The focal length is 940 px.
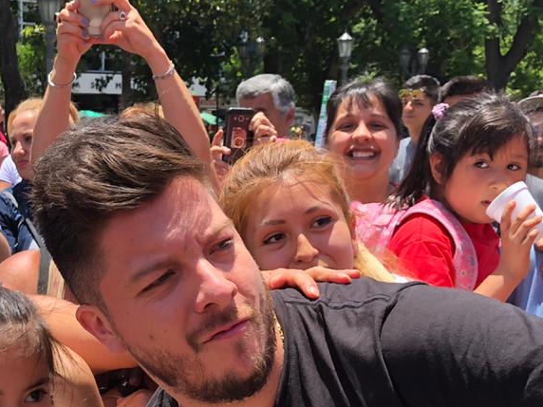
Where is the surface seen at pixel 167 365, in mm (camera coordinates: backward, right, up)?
(-1549, -173, -272)

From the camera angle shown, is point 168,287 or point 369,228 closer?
point 168,287

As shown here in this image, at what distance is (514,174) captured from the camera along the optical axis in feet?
12.1

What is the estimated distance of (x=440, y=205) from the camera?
3.60 metres

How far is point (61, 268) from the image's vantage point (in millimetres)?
1665

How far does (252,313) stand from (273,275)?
12.6 inches

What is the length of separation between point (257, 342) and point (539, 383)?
1.42 ft

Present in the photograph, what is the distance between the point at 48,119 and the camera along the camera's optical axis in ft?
11.3

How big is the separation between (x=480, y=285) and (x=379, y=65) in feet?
73.6

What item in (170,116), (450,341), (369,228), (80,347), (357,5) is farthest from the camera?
(357,5)

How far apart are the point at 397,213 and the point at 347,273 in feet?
6.50

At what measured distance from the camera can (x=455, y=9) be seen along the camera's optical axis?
77.2 feet

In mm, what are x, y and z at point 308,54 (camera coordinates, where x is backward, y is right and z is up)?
(-25046, 901, 3820)

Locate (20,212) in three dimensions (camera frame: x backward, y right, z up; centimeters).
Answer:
(-420, -115, -3)

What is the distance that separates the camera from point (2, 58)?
55.6 feet

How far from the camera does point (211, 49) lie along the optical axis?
2565 cm

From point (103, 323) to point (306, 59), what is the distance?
23865 mm

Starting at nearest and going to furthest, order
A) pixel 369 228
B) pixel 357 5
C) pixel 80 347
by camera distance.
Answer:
pixel 80 347 → pixel 369 228 → pixel 357 5

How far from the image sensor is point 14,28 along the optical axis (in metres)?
17.8

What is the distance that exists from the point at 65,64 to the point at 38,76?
23.5 m

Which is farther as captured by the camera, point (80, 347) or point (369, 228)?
point (369, 228)

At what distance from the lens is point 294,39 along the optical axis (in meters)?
24.3
